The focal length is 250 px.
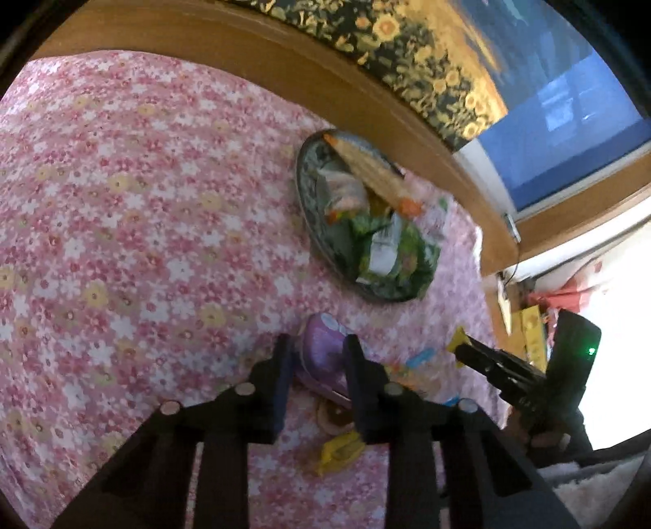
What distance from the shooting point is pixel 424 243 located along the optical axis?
7.44 inches

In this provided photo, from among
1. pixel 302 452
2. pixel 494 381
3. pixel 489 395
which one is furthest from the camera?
pixel 489 395

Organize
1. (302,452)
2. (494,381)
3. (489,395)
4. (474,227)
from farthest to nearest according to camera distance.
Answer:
(474,227) > (489,395) > (494,381) > (302,452)

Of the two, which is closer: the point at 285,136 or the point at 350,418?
the point at 350,418

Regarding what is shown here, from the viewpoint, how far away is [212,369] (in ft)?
0.352

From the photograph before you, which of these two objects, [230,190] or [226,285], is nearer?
[226,285]

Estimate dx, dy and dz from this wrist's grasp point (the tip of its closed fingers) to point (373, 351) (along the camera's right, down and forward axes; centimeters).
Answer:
(4.3, 2.0, 4.4)

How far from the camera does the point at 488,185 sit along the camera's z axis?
457mm

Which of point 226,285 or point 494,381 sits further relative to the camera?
point 494,381

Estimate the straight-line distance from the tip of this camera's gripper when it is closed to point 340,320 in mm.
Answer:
39

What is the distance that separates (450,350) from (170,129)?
1.004ft

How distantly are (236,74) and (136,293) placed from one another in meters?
0.191

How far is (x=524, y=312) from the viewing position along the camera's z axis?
0.828m

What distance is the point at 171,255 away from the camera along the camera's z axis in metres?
0.112

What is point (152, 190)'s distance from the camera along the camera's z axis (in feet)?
0.374

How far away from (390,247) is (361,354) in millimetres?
94

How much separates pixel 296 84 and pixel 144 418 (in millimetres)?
260

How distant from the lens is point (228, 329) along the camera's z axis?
12.0 centimetres

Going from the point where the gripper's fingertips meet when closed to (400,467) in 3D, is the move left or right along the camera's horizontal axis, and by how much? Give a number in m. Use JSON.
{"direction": "right", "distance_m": 0.022}

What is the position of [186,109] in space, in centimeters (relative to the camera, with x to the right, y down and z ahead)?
(-9.6, -12.5, 13.7)

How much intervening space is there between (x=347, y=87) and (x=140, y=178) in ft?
0.622

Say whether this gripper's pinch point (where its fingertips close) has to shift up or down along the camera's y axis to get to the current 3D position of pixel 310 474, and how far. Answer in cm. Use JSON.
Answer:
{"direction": "down", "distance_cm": 8.2}

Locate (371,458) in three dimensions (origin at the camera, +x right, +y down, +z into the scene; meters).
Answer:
(0.040, 0.129, 0.140)

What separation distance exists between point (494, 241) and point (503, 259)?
7.46 inches

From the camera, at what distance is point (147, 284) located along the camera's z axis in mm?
100

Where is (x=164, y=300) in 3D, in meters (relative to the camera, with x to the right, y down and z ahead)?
(-0.072, 0.011, 0.103)

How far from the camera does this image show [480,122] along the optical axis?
0.247 meters
